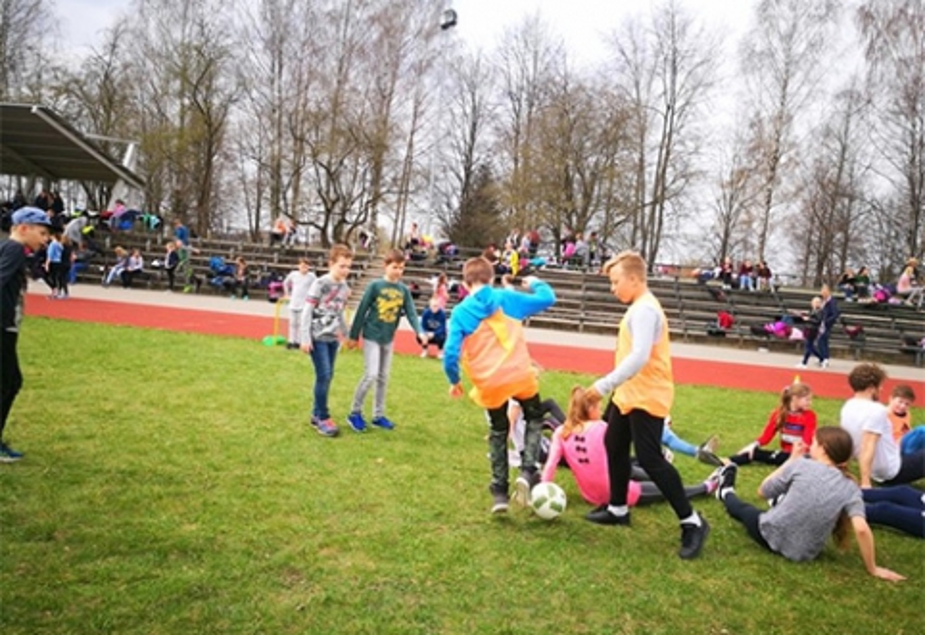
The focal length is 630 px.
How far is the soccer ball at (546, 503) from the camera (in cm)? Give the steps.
Edge pixels: (548, 482), (548, 520)
Actual span ≈ 27.4 cm
Apparent span = 520 - 482 = 38 px
Depth = focal length × actual span / apparent span = 630 × 27.4 / 38 = 454.3 cm
